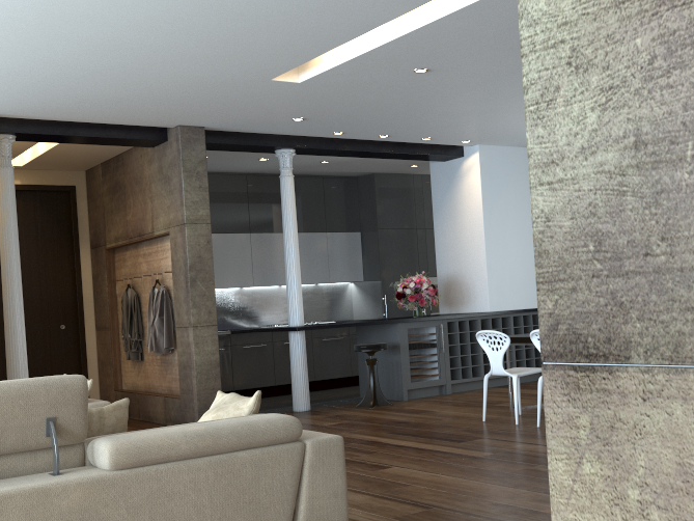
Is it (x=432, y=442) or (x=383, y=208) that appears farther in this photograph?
(x=383, y=208)

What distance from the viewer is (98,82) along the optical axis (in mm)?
7393

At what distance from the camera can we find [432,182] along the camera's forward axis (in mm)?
12061

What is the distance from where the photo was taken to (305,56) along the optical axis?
6933 mm

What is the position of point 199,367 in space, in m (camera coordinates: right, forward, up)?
(-1.44, 9.08, -1.05)

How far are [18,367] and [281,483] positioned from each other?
5.60 meters

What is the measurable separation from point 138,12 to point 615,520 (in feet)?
16.3

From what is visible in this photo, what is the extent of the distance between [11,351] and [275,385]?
4163mm

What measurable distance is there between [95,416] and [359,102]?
5428mm

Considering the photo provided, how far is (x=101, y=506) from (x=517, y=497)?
8.37 ft

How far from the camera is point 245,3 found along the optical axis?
569 centimetres

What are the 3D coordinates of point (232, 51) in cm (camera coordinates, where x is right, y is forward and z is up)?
(-81, 670, 149)

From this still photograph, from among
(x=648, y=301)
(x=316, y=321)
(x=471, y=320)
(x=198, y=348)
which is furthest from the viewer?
(x=316, y=321)

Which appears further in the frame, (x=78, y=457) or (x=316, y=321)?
(x=316, y=321)

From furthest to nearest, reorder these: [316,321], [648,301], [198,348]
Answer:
[316,321] → [198,348] → [648,301]

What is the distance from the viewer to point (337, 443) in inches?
152

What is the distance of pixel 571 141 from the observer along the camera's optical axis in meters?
1.64

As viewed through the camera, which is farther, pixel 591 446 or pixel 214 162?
pixel 214 162

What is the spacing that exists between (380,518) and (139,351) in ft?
20.4

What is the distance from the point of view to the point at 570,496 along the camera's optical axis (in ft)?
5.43

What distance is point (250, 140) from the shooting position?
32.5 ft

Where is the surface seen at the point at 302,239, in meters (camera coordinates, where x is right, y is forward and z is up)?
(-0.62, 12.94, 0.29)

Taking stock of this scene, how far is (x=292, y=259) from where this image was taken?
1022 cm
